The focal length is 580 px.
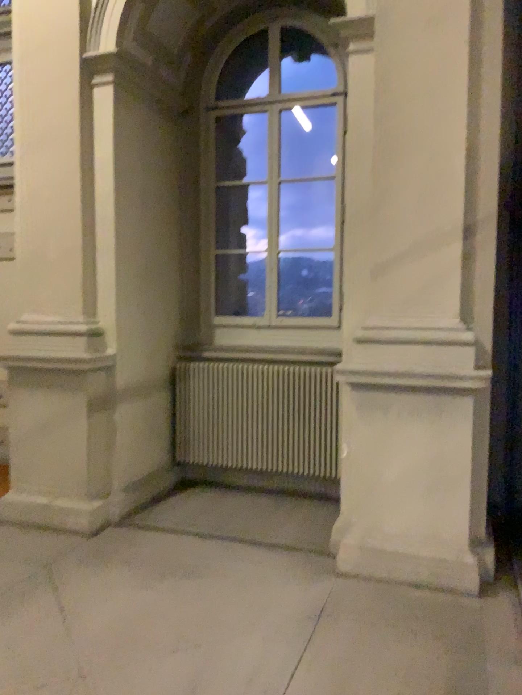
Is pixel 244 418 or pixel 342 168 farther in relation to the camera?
pixel 244 418

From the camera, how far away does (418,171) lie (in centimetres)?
349

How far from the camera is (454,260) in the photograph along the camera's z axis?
138 inches

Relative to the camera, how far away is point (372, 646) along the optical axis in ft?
9.55

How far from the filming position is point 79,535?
13.9 feet

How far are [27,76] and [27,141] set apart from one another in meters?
0.47

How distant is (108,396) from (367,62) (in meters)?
2.98

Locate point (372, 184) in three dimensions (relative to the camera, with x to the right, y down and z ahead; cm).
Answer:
(70, -97, 362)

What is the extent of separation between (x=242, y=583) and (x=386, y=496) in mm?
1030

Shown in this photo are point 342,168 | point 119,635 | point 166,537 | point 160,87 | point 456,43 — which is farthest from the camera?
point 160,87

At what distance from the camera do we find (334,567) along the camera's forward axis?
370cm

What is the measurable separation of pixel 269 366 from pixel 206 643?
239 cm

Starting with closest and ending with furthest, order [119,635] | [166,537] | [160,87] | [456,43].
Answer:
[119,635] < [456,43] < [166,537] < [160,87]

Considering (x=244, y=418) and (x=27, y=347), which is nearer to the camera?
(x=27, y=347)

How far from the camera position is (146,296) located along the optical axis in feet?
16.0

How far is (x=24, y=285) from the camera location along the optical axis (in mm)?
4512

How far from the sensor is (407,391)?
351 cm

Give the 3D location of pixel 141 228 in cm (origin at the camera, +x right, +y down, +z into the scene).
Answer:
(-97, -92, 477)

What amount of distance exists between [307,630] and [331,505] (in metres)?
1.66

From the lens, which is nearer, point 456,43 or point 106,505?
point 456,43

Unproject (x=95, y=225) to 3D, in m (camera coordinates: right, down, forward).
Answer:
(-1.24, -0.86, 4.36)

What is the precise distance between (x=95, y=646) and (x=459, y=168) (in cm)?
330

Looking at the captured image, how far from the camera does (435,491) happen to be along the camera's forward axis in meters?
3.47
